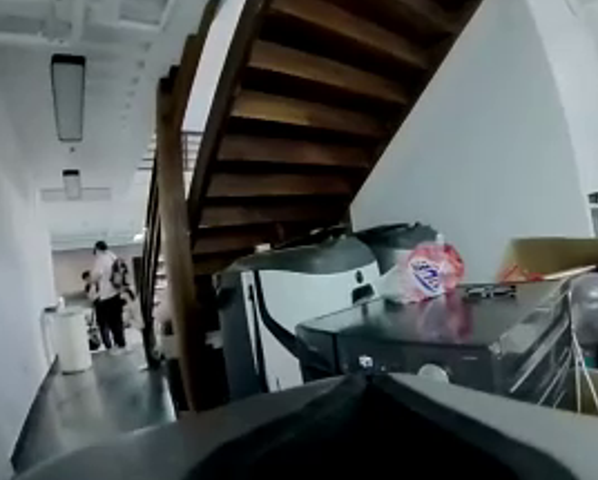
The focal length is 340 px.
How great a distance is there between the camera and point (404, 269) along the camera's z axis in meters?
1.00

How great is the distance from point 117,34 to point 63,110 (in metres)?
0.69

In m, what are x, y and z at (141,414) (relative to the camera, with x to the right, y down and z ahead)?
(-1.257, 1.362, 2.473)

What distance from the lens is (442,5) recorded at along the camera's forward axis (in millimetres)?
1626

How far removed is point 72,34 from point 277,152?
4.386ft

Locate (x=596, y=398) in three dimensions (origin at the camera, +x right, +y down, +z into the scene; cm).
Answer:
(76.6, 44.9, 64.8)

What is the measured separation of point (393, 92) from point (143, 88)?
1976mm

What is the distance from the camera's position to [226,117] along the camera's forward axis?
5.282 feet

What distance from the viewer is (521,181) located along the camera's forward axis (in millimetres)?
1611

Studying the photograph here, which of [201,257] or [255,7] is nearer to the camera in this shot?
[255,7]

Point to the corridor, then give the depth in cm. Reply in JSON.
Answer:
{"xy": [97, 398], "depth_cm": 286.5}

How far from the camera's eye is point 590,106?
151.4 centimetres

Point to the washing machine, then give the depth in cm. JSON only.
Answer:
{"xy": [458, 333], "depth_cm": 58.2}

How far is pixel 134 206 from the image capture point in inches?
178.30

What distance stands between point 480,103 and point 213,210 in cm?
182.4

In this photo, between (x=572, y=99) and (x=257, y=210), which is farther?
(x=257, y=210)

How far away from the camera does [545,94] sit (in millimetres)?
1420

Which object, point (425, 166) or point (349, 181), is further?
point (349, 181)

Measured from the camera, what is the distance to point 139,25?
62.36 inches
